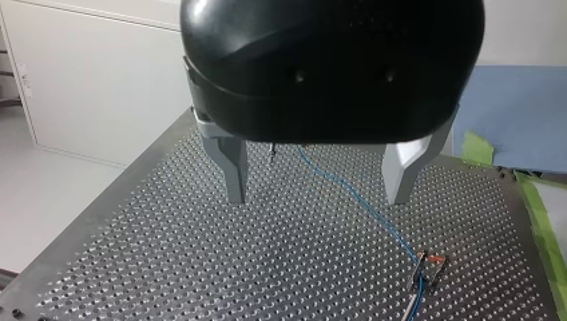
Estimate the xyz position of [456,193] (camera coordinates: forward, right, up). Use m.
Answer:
(0.878, 0.363, -0.043)

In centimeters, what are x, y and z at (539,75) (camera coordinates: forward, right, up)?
(126.7, 78.2, 30.4)

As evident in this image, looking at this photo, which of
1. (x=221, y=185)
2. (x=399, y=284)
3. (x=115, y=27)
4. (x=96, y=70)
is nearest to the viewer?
(x=399, y=284)

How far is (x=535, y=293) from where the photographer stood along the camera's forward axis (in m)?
0.665

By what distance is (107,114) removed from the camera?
1789 millimetres

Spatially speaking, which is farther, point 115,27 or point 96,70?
point 96,70

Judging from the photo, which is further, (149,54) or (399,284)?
(149,54)

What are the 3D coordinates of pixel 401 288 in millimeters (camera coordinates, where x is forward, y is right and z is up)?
(640, 179, -181)

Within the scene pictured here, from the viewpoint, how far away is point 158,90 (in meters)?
1.669

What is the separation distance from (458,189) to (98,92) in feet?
4.918

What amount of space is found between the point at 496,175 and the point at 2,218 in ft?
5.832

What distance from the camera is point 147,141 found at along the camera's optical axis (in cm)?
183.0

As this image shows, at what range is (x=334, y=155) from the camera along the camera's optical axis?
37.06 inches

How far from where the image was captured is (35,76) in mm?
1752

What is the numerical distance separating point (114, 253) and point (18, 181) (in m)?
1.514

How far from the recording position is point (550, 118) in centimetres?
111.9

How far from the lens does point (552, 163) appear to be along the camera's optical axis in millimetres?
992

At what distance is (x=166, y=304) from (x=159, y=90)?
127.1 cm

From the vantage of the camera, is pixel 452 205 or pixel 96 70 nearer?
pixel 452 205

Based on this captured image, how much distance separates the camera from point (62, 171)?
6.230ft

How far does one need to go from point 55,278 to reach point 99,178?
142.8 centimetres

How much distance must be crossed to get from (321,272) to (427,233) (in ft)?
0.779

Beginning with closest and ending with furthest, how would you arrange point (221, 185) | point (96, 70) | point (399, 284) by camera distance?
point (399, 284), point (221, 185), point (96, 70)
